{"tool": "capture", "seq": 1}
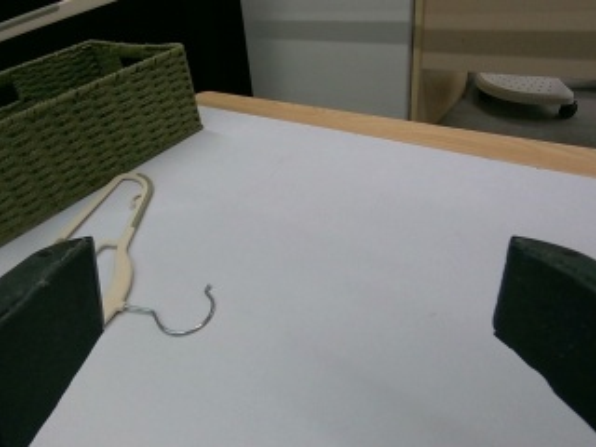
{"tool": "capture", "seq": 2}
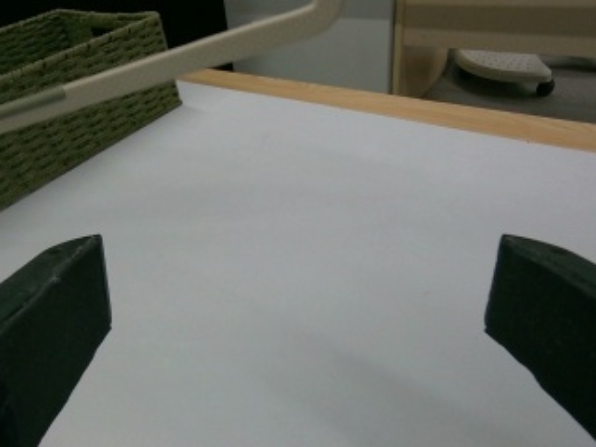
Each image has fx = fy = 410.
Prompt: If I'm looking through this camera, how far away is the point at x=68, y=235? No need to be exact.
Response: 362 mm

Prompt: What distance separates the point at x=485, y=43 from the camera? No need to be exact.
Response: 1343 mm

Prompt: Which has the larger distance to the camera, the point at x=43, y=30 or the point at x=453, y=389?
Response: the point at x=43, y=30

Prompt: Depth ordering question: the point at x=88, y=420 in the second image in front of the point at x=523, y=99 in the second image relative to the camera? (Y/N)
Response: Y

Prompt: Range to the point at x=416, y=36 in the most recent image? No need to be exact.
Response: 1433 mm

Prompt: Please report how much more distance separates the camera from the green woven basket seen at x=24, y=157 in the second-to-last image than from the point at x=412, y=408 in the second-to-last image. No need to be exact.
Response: 167 mm

